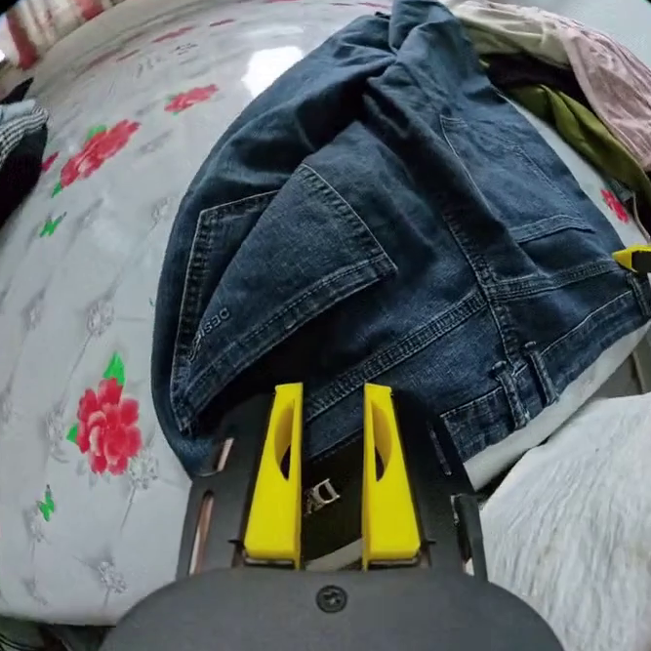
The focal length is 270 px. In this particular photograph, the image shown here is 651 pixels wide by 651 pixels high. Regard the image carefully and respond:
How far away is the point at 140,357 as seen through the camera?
18.6 cm

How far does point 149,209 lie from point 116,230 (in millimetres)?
41

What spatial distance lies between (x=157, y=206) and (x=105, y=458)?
230 millimetres

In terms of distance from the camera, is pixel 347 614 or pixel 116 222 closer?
pixel 347 614

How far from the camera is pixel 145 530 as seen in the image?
14.2 centimetres

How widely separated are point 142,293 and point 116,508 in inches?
7.00

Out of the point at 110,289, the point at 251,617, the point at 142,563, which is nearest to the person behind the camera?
the point at 251,617

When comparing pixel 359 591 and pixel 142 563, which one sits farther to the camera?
pixel 142 563

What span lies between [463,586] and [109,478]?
246mm

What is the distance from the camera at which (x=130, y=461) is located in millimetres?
160

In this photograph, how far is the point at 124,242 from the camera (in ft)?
0.727

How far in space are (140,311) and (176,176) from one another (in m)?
0.150

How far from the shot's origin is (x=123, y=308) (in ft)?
0.655

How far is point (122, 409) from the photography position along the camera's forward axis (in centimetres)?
17.3

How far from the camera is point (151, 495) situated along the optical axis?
0.497 ft

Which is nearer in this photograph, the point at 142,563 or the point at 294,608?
the point at 294,608

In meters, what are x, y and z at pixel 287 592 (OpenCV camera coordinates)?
(-0.009, 0.053, 0.037)

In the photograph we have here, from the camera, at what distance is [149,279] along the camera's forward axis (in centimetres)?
20.7

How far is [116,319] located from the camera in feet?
0.647

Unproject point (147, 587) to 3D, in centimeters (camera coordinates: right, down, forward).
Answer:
(-15.2, 19.7, 12.2)

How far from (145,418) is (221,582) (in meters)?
0.174

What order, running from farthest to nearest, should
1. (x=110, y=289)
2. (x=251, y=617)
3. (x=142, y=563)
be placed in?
1. (x=110, y=289)
2. (x=142, y=563)
3. (x=251, y=617)

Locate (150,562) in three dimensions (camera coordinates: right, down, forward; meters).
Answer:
(-0.143, 0.173, 0.132)
